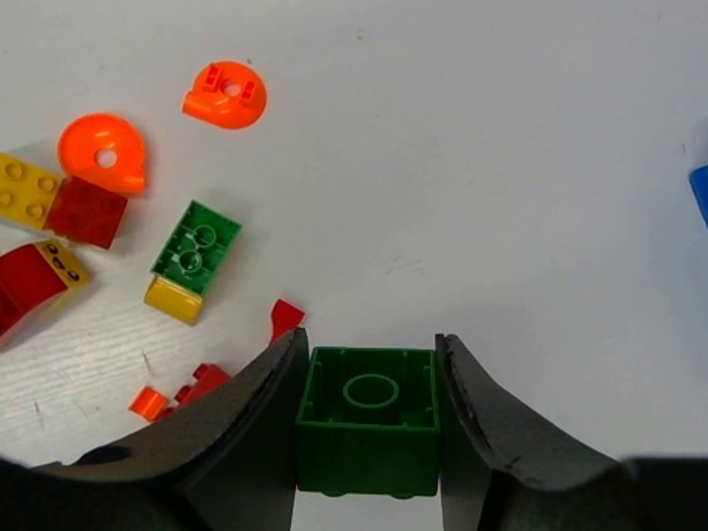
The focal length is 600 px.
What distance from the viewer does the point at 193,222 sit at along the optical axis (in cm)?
35.3

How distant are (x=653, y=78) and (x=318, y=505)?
0.420 metres

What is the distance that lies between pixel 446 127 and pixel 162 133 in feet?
0.638

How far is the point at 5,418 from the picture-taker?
0.348m

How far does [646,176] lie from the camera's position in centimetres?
46.0

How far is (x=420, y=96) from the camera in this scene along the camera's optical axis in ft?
1.416

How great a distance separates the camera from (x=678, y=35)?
488 millimetres

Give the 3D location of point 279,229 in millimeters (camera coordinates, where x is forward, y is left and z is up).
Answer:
(397, 48, 23)

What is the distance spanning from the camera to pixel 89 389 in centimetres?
35.9

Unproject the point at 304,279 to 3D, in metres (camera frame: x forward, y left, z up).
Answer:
(0.395, 0.032, -0.010)

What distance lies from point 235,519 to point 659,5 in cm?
55.6

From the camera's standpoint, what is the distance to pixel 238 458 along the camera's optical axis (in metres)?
0.083

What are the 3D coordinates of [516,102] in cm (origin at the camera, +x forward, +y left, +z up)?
(44.6, -12.4, 12.3)

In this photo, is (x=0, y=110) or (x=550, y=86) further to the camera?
(x=550, y=86)

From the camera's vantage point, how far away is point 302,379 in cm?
13.6

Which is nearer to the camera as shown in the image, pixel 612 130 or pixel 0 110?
pixel 0 110

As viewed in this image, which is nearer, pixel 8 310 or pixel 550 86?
pixel 8 310

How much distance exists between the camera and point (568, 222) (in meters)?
0.440

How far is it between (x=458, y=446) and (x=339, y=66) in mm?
373

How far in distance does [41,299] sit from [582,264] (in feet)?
1.160

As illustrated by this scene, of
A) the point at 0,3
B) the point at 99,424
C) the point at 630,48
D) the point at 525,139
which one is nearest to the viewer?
the point at 99,424

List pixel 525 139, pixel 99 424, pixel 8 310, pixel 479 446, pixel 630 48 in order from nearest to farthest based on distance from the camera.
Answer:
pixel 479 446, pixel 8 310, pixel 99 424, pixel 525 139, pixel 630 48

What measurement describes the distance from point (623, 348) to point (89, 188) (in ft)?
1.225
